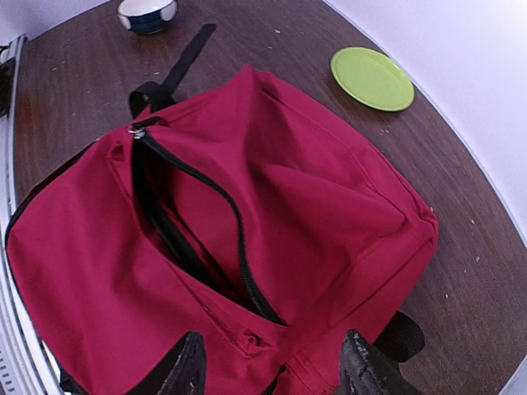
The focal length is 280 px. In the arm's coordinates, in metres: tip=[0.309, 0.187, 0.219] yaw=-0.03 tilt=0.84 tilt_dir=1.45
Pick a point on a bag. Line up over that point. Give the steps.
Bag: at (277, 275)
Going straight down, the gripper lands at: (259, 330)
Error right in the picture ≈ 0.011 m
Error up in the picture ≈ 0.036 m
Picture right, in the arm's axes = (cos(yaw), sin(yaw)) = (cos(-0.03), sin(-0.03)) = (1.000, -0.030)
Picture up, in the arm's axes = (-sin(yaw), cos(yaw)) = (0.030, 1.000)
Move = error right × picture right + error up × picture up = 0.011 × (1.000, -0.030) + 0.036 × (0.030, 1.000) = (0.012, 0.036) m
Target = tip + move = (0.309, 0.187) + (0.012, 0.036) = (0.321, 0.223) m
Length of the move = √(0.012² + 0.036²) = 0.038 m
Already lined up (within 0.02 m)? 0.038 ≥ 0.02, so no
